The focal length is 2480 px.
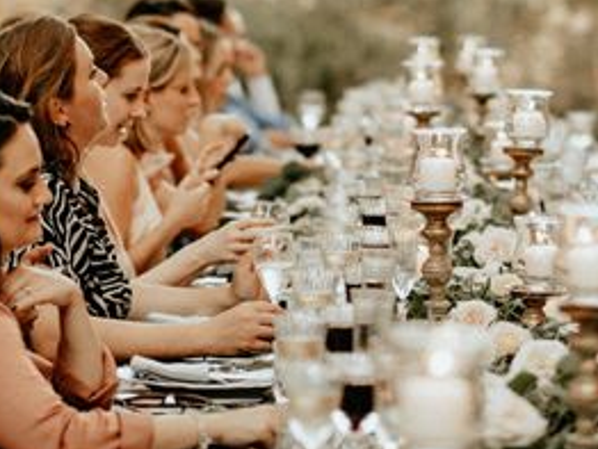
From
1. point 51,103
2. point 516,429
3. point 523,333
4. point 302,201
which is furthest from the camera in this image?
point 302,201

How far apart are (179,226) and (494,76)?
304 centimetres

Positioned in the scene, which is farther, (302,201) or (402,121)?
(402,121)

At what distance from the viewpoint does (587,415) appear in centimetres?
318

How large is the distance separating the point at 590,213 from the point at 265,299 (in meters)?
1.61

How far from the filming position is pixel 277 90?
44.9 ft

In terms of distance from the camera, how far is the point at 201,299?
521 cm

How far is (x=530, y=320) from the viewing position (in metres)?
4.49

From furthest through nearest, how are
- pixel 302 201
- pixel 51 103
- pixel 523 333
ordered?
pixel 302 201, pixel 51 103, pixel 523 333

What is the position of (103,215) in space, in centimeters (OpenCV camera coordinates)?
(-41, -2, 527)

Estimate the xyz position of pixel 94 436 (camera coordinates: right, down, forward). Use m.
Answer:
(-0.29, 0.30, 3.53)

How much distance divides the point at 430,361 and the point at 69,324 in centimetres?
144

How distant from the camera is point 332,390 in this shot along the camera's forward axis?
3.09 meters

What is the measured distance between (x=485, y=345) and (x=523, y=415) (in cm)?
15

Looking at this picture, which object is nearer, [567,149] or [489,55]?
[567,149]

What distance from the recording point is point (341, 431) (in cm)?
329

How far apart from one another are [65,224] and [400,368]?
8.13ft

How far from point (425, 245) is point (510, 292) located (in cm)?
30

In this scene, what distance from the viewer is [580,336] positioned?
3160 millimetres

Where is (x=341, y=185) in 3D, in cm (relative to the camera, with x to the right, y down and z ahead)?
(11, -10, 666)

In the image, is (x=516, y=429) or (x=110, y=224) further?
(x=110, y=224)

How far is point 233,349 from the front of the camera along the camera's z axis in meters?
4.49

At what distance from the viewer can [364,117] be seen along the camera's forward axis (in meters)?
9.27
